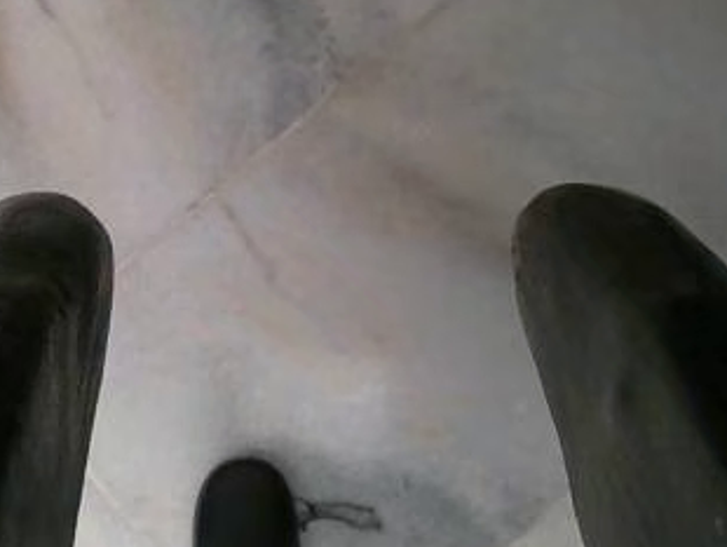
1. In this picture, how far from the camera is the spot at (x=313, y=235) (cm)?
Roughly 69cm.
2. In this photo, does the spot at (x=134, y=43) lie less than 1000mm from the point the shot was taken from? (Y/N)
Y.
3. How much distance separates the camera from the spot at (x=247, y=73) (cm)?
Roughly 69cm.
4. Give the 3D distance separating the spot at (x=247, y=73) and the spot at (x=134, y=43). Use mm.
Roughly 86mm.
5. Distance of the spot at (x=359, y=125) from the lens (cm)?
Roughly 70cm.
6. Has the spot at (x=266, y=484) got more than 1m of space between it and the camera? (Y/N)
N.
